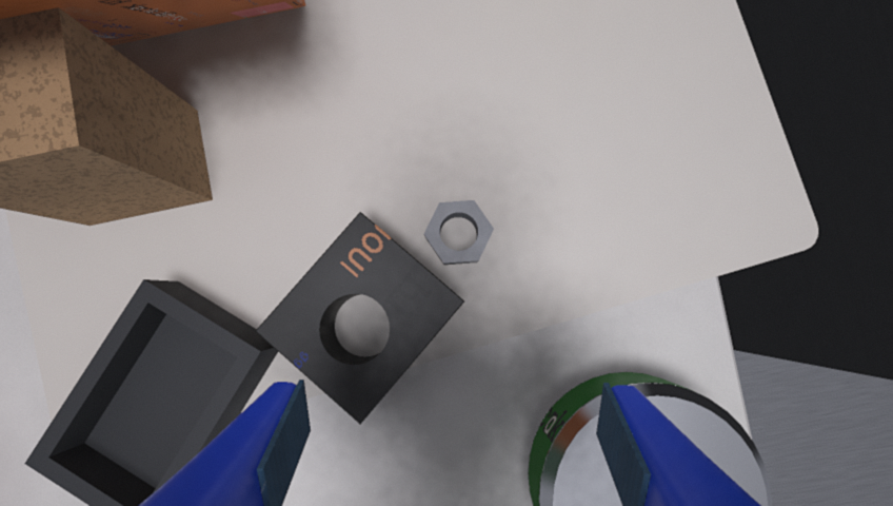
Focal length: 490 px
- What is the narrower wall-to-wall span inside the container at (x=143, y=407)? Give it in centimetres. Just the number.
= 4.2
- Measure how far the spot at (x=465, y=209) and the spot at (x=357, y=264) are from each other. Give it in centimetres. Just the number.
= 5.1
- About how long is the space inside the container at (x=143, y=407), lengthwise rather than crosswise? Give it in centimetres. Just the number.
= 6.8
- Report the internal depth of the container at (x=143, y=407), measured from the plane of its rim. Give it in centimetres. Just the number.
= 1.9
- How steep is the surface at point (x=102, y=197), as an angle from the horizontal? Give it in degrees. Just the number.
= 90
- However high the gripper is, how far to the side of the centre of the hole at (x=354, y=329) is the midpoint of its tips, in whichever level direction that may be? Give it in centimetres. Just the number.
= 3.9
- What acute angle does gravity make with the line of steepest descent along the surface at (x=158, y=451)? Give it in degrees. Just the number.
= 90
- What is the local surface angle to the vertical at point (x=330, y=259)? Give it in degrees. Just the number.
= 90
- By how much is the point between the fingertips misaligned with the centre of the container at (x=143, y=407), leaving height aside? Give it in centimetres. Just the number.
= 12.0
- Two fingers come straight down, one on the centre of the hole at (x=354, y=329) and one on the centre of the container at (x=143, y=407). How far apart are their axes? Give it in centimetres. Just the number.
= 8.6
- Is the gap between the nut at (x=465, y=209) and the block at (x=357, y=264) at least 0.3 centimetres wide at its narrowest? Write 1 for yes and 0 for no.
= 1
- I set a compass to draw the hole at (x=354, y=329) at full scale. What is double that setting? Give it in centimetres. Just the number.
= 2.7
